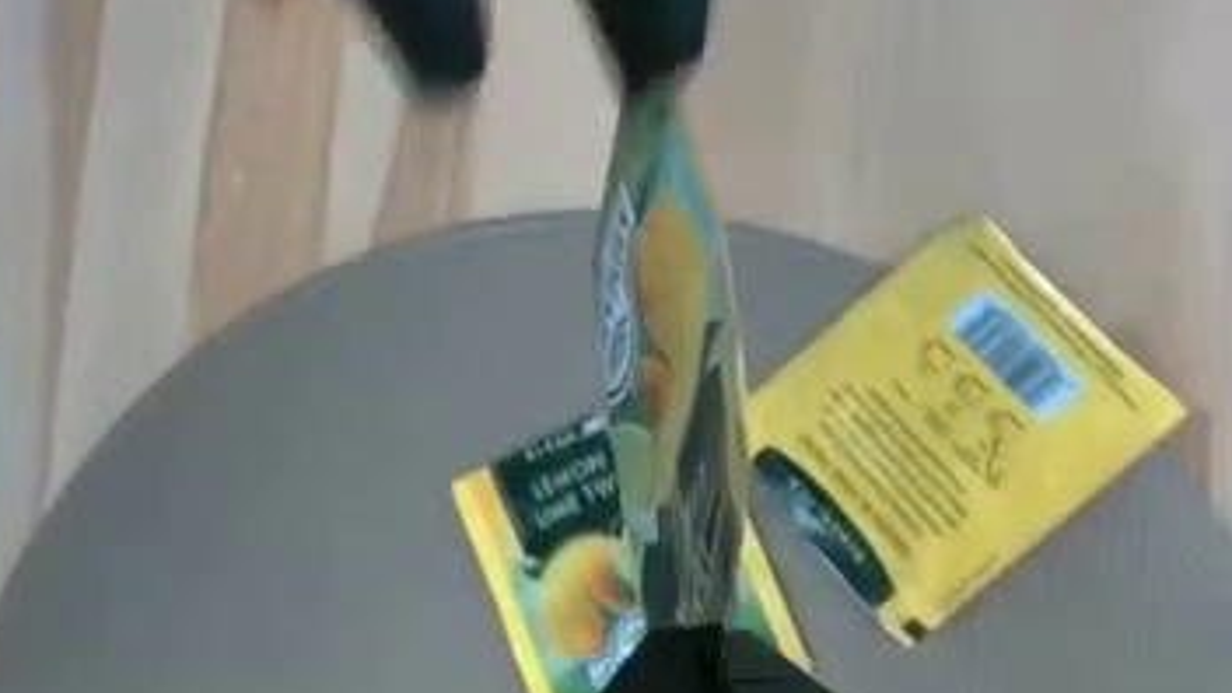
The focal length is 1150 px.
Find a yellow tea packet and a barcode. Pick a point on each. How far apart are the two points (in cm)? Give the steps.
Yellow tea packet: at (957, 414), depth ≈ 24.4 cm
Barcode: at (988, 327), depth ≈ 24.5 cm
Offset across the image ≈ 2.0 cm
Depth offset = 24.5 - 24.4 = 0.1 cm
Total distance = √(offset across the image² + depth offset²) = √(2.0² + 0.1²) = 2.0 cm
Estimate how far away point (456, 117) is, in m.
0.300
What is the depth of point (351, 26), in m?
0.314
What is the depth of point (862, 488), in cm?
25.1
